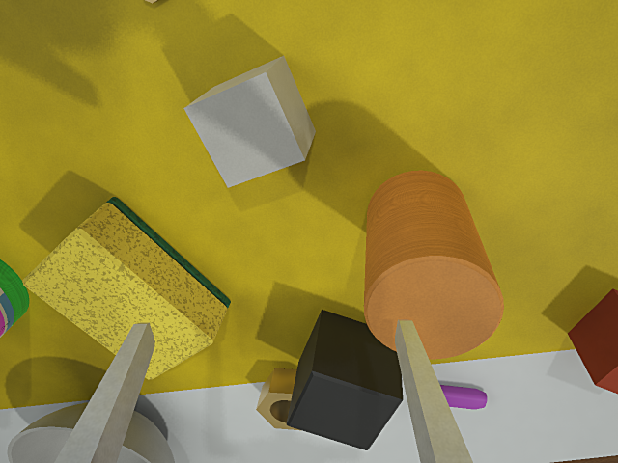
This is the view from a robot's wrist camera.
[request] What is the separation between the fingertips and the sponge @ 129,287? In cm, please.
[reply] 12.1
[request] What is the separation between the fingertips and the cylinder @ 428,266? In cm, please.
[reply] 5.6
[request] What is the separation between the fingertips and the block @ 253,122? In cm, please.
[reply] 8.2
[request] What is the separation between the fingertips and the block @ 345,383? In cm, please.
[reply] 10.2
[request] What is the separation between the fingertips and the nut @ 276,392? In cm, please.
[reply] 16.1
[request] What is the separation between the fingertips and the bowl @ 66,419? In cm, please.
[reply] 24.6
